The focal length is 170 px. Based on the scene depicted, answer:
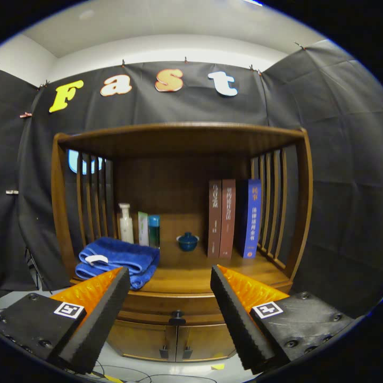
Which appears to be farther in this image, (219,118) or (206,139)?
(219,118)

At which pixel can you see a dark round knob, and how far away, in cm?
(177, 318), 27.4 cm

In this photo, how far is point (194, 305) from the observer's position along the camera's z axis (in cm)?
29.8

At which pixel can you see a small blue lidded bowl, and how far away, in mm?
[188,241], 545 mm

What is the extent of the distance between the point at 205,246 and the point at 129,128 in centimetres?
50.2

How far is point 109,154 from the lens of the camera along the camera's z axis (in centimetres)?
51.3

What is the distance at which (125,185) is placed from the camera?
65.6cm

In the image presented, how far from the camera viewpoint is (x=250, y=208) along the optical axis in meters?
0.48

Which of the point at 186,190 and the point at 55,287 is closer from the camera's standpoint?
the point at 186,190

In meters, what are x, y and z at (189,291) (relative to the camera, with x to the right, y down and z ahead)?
(0.003, 0.248, 0.321)

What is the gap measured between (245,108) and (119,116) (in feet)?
2.76

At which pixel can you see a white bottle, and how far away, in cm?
[126,223], 53.7 cm

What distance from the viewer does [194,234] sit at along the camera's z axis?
2.195 ft

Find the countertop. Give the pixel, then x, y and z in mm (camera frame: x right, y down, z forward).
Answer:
[199, 271], at (27, 242, 416)

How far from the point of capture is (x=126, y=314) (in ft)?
0.95

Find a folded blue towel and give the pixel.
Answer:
(117, 261)

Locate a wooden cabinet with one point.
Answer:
(181, 287)

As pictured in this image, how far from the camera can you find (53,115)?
0.89 m

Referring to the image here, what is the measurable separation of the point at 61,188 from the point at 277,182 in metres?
0.57

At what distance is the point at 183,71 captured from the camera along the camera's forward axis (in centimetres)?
100.4

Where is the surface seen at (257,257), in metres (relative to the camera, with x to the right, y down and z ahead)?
(0.215, 0.231, 0.482)

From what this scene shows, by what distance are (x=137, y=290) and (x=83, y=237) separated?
0.22 meters

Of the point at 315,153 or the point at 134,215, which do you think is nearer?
the point at 134,215
